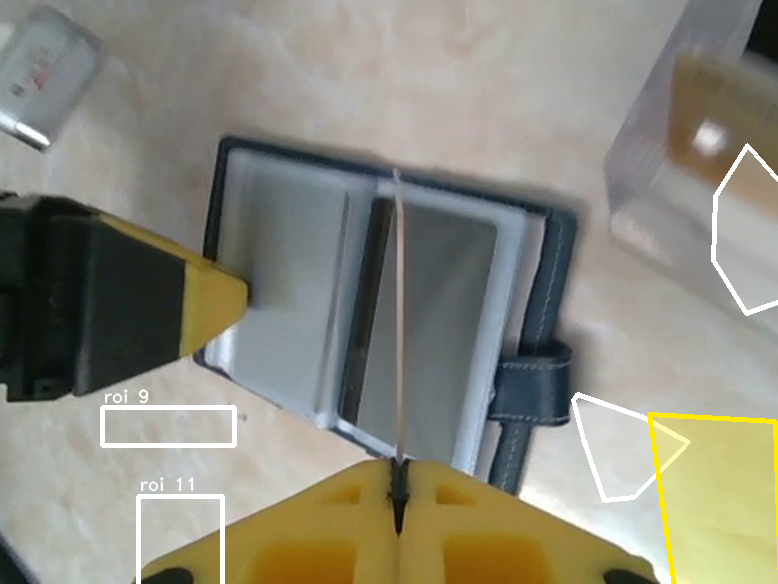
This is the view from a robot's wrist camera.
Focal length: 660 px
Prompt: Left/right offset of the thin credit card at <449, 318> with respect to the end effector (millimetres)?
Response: 17 millimeters to the right.

